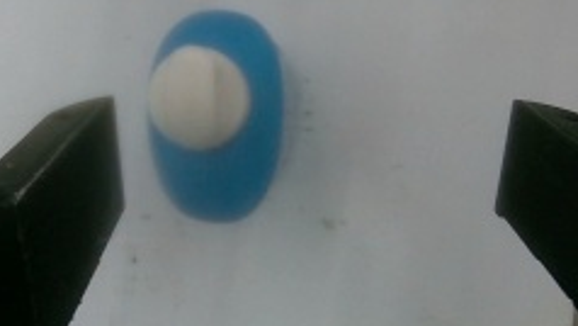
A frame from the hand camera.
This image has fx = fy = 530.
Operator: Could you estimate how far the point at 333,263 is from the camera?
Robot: Around 14.3 inches.
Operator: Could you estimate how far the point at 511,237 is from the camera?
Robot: Around 14.1 inches.
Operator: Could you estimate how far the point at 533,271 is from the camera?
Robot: Around 14.1 inches.
